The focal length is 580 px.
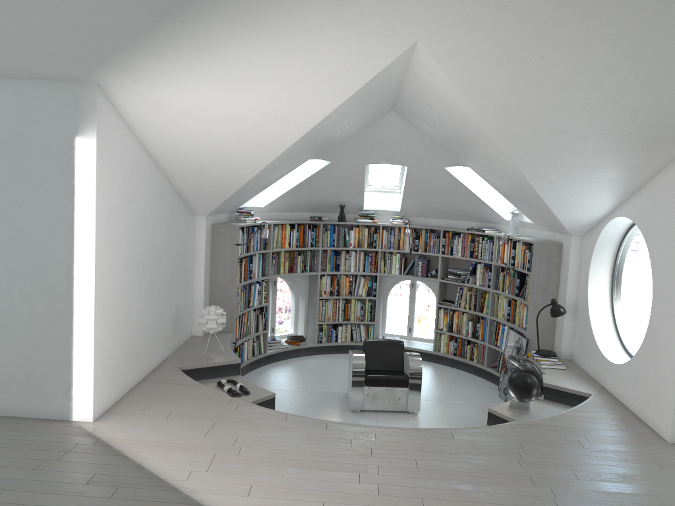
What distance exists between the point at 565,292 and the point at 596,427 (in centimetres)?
224

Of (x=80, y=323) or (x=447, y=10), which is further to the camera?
(x=80, y=323)

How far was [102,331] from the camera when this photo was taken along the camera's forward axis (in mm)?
4654

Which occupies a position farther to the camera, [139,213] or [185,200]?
[185,200]

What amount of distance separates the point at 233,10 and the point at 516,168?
9.75 feet

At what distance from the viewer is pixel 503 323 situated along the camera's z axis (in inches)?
310

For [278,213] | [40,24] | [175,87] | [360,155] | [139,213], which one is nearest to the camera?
[40,24]

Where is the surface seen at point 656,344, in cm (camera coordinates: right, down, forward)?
(274, 93, 501)

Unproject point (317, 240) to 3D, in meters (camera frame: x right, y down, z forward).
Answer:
(-0.30, 0.07, 8.83)

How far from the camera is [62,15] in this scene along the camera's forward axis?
3.63m

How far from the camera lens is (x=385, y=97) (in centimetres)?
550

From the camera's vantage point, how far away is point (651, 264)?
518 centimetres

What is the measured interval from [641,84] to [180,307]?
5048 millimetres

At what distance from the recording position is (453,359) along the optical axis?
8665 millimetres

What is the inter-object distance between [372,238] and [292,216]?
127 centimetres

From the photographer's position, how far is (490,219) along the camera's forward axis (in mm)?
8433

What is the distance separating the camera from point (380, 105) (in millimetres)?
5944

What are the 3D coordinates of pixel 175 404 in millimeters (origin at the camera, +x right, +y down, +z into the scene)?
(-1388, 1448, 5012)

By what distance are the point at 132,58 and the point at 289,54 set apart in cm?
110

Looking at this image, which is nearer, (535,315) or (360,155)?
(535,315)

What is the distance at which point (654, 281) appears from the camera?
511cm

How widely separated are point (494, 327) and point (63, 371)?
5.61 metres

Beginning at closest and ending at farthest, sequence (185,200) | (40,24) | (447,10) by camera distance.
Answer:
(447,10) < (40,24) < (185,200)
